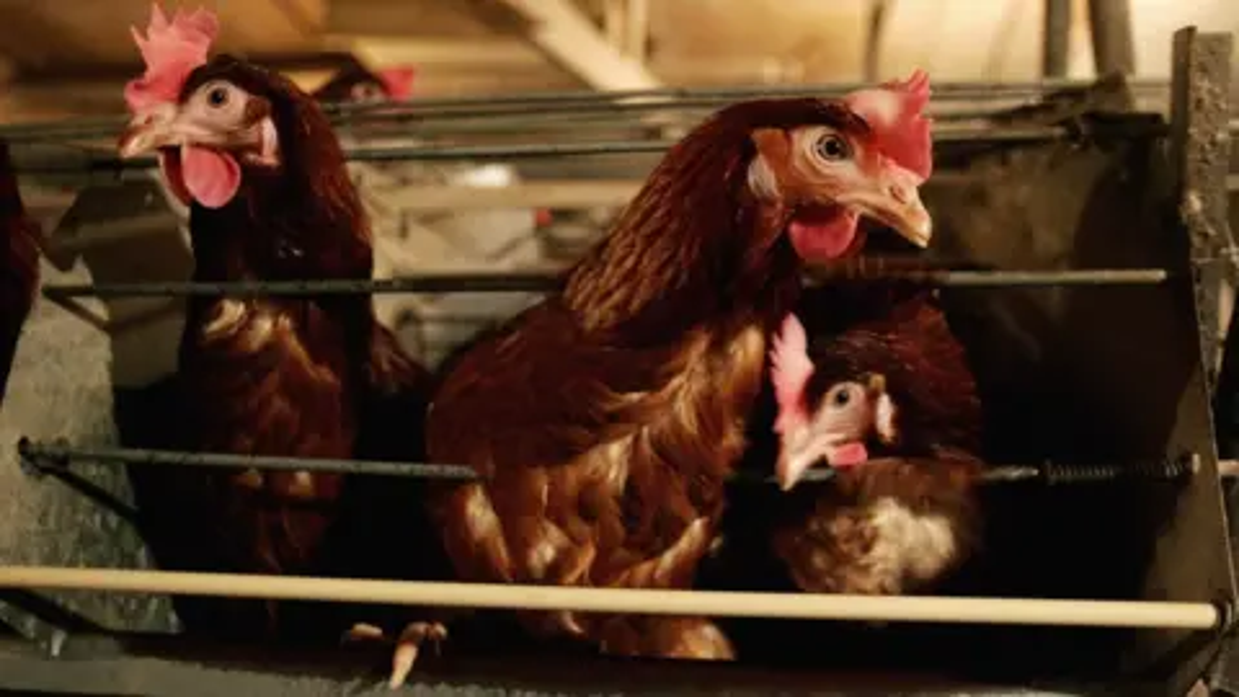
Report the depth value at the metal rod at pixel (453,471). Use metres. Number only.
0.683
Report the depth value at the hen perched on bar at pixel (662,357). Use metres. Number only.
0.699
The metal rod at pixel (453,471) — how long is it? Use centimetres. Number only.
49.6
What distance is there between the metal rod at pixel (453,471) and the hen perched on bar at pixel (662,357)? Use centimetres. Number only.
9.6
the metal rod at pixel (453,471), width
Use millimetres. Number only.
6
